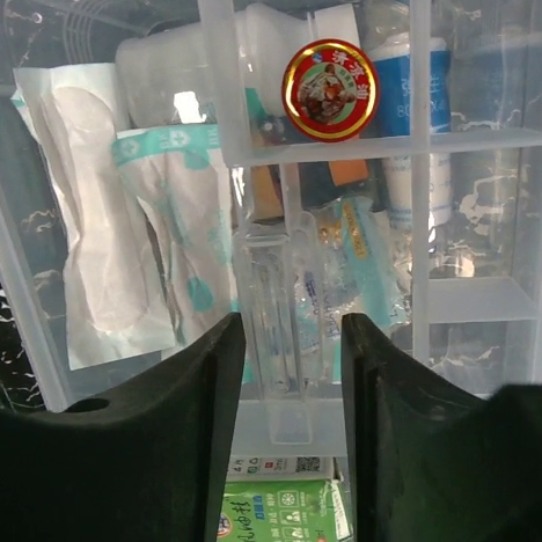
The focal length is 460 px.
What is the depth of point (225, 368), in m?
0.109
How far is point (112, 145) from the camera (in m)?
0.128
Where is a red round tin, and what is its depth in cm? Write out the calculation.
Pixel: (329, 82)
Edges: (330, 39), (330, 141)
Span in pixels = 141 - 39 = 102 px
Actual span ≈ 2.5 cm
Depth = focal length × actual span / span in pixels = 460 × 2.5 / 102 = 11.3 cm
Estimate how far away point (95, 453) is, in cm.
4.8
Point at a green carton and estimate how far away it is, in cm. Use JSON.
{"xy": [283, 513], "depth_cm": 15.6}
